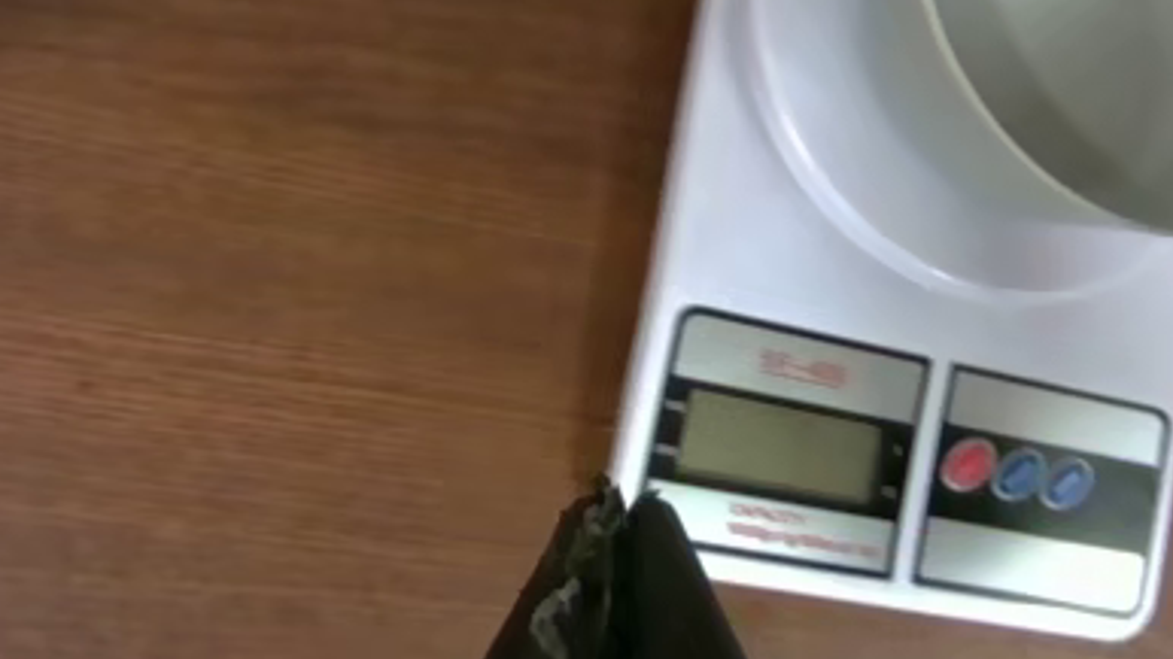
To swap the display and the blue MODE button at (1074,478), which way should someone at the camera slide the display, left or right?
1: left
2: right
2
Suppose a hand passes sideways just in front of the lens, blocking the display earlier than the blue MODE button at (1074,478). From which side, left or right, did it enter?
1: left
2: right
1
